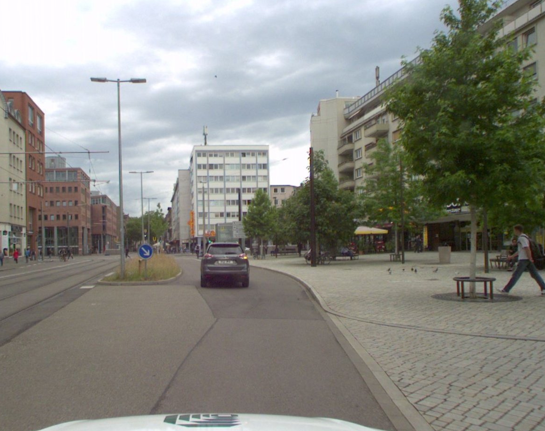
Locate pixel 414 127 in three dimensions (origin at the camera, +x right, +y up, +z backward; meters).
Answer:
(3.30, 2.06, -11.94)

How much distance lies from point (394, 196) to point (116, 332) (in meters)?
27.8

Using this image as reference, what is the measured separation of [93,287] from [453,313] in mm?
12442

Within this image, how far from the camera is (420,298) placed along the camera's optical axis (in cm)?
1227

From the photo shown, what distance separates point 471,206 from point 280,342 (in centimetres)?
762

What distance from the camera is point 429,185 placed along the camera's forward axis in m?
12.1

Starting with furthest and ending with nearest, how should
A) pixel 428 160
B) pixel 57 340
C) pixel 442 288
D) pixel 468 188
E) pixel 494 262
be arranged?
pixel 494 262
pixel 442 288
pixel 428 160
pixel 468 188
pixel 57 340

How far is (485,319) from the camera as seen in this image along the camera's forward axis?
9.19m

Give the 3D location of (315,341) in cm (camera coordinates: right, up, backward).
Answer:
(62, -195, -724)

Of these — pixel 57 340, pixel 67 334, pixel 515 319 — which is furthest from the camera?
pixel 515 319

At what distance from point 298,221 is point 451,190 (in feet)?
69.6

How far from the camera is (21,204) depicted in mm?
53079

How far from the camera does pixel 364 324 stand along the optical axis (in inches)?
355

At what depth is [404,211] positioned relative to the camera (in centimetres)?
3308

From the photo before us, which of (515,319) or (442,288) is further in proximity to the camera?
(442,288)

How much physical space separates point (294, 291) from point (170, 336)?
28.7 ft

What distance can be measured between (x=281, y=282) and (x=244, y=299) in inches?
256

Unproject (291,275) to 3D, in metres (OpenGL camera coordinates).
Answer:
(0.75, -2.94, -22.91)

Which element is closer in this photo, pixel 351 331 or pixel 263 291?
pixel 351 331

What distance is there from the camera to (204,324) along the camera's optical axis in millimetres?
8365

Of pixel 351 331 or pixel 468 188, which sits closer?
pixel 351 331

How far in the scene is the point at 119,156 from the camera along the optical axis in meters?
18.8

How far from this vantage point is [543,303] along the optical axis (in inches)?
441
